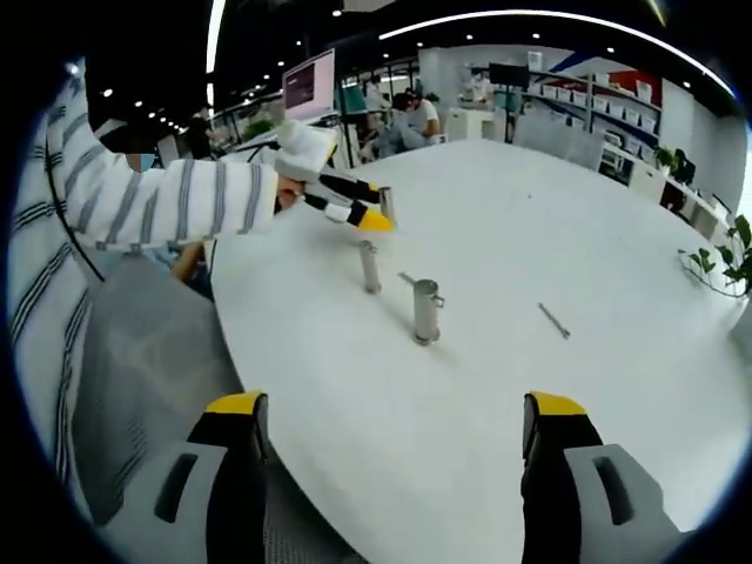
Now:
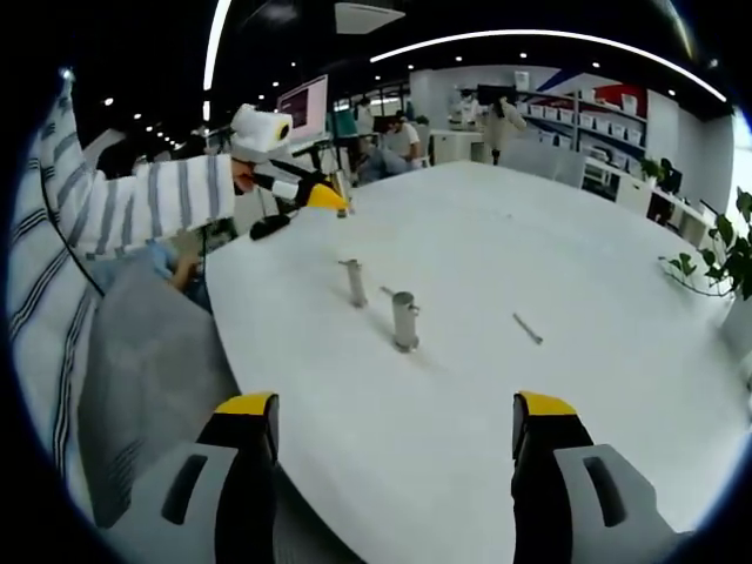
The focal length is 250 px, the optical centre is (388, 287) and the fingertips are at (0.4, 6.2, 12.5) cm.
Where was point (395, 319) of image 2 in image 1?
[415, 309]
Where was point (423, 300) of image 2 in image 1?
[445, 289]
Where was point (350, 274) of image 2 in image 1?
[363, 256]
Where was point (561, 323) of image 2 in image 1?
[585, 317]
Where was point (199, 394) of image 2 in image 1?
[197, 387]
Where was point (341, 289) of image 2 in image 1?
[353, 273]
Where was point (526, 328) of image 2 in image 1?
[554, 320]
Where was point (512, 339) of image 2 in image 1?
[537, 332]
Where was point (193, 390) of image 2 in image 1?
[191, 384]
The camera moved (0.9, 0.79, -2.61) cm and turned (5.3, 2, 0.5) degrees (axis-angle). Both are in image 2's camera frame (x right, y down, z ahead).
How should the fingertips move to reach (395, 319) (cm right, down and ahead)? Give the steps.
Match in image 1: (415, 309)
Lens distortion: small
Corrected for the turn = (415, 309) rotated by (-5.3, -2, -0.5) degrees = (407, 332)
Disparity in y = 332 - 319 = 13 px
Pixels from centre = 332 - 287 = 45 px
Depth = (focal length * move down - pixels from centre * move ahead) / disparity = (250 * 0.79 - 45 * (-2.61)) / 13 = (197.5 - (-117.45)) / 13 = 314.95 / 13 = 24.2 cm
Right of the camera = (x - centre x) * depth / focal length = (395 - 388) * 24.2 / 250 = 0.7 cm
Down from the camera = (y - centre y) * depth / focal length = (319 - 287) * 24.2 / 250 = 3.1 cm
Offset = (right, down, depth) - fingertips = (0.7, 3.1, 24.2) - (0.4, 6.2, 12.5) = (0.3, -3.1, 11.7) cm
Between the fingers? no
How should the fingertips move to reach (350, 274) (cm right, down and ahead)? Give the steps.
Match in image 1: (363, 256)
Lens distortion: small
Corrected for the turn = (363, 256) rotated by (-5.3, -2, -0.5) degrees = (354, 279)
Disparity in y = 279 - 274 = 5 px, too small to triangulate
Depth ≈ 28.2 cm
Right of the camera = (x - centre x) * depth / focal length = (350 - 388) * 28.2 / 250 = -4.3 cm
Down from the camera = (y - centre y) * depth / focal length = (274 - 287) * 28.2 / 250 = -1.5 cm
Offset = (right, down, depth) - fingertips = (-4.3, -1.5, 28.2) - (0.4, 6.2, 12.5) = (-4.7, -7.7, 15.7) cm
Between the fingers? no
